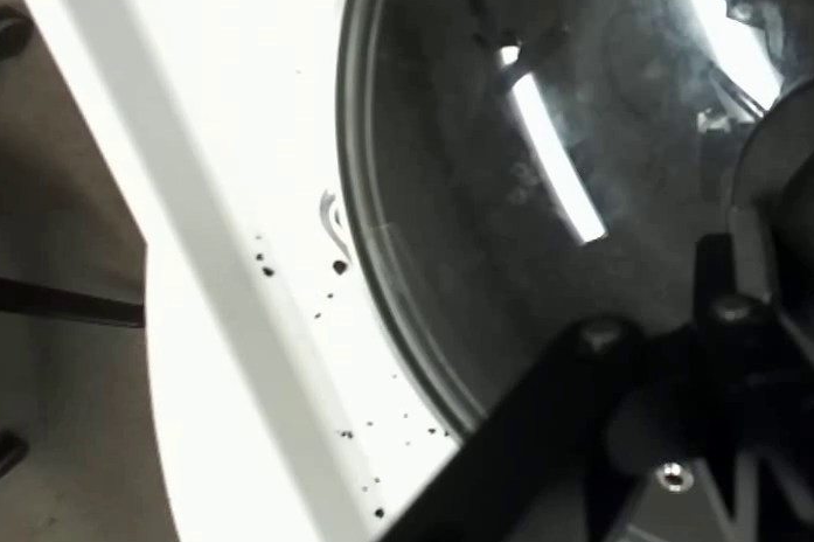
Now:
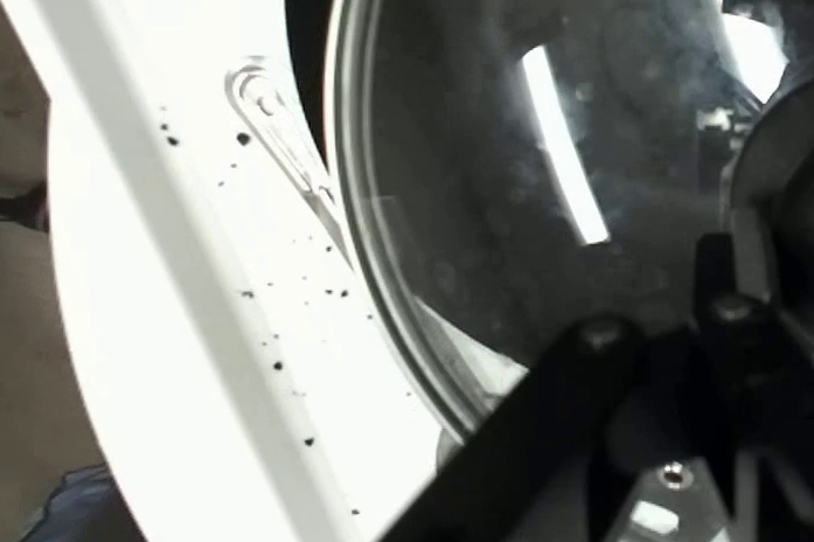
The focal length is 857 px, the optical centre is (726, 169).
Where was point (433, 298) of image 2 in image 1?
hidden
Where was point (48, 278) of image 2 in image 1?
hidden
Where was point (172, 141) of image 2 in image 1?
[267, 272]
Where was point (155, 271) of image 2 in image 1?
[250, 413]
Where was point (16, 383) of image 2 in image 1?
[149, 485]
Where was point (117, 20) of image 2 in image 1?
[210, 147]
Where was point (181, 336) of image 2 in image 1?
[277, 483]
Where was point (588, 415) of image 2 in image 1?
on the gripper
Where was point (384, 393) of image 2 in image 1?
hidden
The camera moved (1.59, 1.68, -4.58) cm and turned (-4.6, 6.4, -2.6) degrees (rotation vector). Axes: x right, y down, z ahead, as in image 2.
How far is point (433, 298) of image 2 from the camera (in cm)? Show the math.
In image 1: hidden, so can't triangulate
Estimated depth ≈ 23.2 cm
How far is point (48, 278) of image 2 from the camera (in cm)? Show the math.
In image 1: hidden, so can't triangulate
Estimated depth ≈ 121.1 cm
